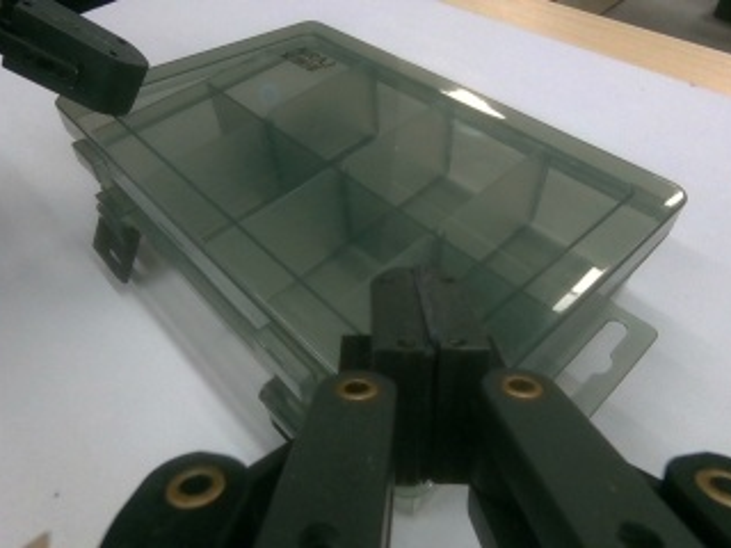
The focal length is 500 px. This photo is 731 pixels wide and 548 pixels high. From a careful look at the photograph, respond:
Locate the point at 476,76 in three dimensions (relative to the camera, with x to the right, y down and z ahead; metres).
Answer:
(0.067, -0.120, 0.301)

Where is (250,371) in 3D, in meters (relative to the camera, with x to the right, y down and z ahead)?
(-0.042, 0.036, 0.183)

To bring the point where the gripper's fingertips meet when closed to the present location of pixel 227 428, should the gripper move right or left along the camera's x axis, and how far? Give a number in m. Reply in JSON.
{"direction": "left", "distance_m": 0.057}

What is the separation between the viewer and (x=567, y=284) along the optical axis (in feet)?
0.48

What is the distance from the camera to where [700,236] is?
8.38 inches

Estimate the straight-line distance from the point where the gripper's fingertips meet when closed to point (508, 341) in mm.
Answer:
27

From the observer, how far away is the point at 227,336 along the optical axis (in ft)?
0.63

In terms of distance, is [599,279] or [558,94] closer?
[599,279]

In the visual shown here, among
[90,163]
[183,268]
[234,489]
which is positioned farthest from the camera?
[90,163]

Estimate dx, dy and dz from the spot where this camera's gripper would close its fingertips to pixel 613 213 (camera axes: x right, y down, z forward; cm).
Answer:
(7.5, -2.7, 5.5)

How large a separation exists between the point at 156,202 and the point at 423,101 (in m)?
0.12

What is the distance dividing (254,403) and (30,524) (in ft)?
0.25

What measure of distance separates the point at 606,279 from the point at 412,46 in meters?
0.24

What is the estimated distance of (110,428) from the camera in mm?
172

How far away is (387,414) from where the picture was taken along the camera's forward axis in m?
0.06

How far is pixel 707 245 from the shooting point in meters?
0.21

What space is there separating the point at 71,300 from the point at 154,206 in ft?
0.21

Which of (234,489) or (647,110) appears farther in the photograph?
(647,110)

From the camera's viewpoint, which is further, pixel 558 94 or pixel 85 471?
pixel 558 94

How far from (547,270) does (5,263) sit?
0.749ft

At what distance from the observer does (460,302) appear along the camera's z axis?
0.296 feet

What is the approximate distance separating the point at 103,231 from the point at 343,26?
23.6cm

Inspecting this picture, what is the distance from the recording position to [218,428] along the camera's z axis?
0.559 feet

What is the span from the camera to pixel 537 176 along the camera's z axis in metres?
0.19

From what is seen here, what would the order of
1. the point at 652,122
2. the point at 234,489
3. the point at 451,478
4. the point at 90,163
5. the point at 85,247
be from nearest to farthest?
the point at 234,489 → the point at 451,478 → the point at 90,163 → the point at 85,247 → the point at 652,122

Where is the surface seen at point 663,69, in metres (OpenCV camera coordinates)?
(0.202, -0.138, 0.333)

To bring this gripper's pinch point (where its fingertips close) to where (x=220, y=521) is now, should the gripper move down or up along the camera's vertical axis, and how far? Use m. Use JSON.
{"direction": "down", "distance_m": 0.019}
